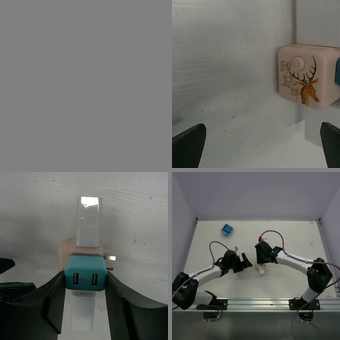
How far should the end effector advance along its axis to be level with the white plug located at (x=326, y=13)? 0.087 m
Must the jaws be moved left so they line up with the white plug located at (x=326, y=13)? no
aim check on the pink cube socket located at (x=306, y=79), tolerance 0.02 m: no
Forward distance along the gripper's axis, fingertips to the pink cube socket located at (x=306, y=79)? 0.048 m
